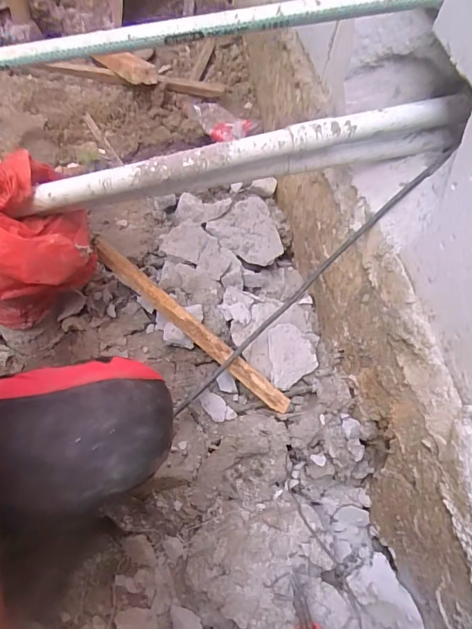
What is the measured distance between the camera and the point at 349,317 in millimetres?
677

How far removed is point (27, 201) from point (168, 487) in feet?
1.454

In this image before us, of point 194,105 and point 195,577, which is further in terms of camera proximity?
point 194,105

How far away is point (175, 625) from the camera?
559 mm

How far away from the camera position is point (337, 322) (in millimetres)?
718

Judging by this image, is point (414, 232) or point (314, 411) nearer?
point (414, 232)

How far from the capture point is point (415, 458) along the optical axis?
531 mm

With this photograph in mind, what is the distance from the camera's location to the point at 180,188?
58.2 centimetres

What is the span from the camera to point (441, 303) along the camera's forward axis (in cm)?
51.1

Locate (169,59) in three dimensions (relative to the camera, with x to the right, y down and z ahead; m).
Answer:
(-0.187, -0.702, 1.214)

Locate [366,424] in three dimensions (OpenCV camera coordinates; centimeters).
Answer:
(19.5, 16.8, 65.1)

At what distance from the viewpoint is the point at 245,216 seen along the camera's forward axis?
830 millimetres

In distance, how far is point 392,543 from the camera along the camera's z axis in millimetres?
597

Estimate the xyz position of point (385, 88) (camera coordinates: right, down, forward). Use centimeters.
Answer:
(21.5, -32.6, 65.9)

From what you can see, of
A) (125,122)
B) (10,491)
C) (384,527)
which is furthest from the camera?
(125,122)

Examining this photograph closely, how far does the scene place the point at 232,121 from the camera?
3.430ft

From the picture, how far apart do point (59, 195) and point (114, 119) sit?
0.591m

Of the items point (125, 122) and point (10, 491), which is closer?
point (10, 491)

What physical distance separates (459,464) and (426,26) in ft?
1.721

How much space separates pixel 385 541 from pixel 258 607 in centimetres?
21.0

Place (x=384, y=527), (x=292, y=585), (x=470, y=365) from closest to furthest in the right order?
(x=470, y=365) → (x=292, y=585) → (x=384, y=527)

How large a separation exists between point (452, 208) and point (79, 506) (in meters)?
0.485

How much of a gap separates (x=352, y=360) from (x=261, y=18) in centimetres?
46.0
